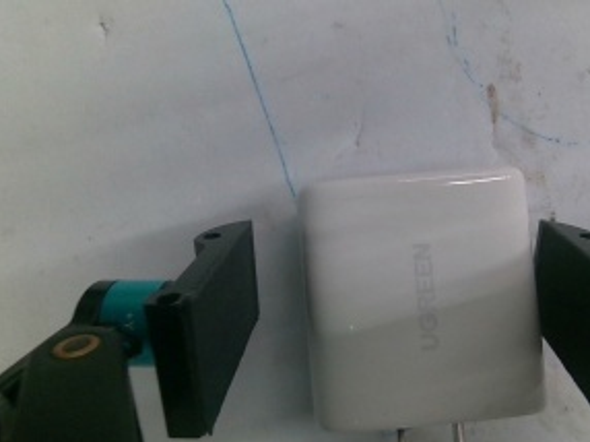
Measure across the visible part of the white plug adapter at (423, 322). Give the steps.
Actual span ~ 4.8 cm
Edge pixels: (413, 176), (430, 423)
Apparent span = sqrt((430 - 413)**2 + (423 - 176)**2) = 248 px
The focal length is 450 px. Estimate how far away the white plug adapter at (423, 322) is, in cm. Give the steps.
Depth = focal length * actual span / apparent span = 450 * 4.8 / 248 = 8.7 cm
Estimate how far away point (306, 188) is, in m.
0.09
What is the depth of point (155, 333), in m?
0.07
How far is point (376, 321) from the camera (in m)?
0.09
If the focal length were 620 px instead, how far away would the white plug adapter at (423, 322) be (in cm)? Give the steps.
Depth = focal length * actual span / apparent span = 620 * 4.8 / 248 = 12.0 cm
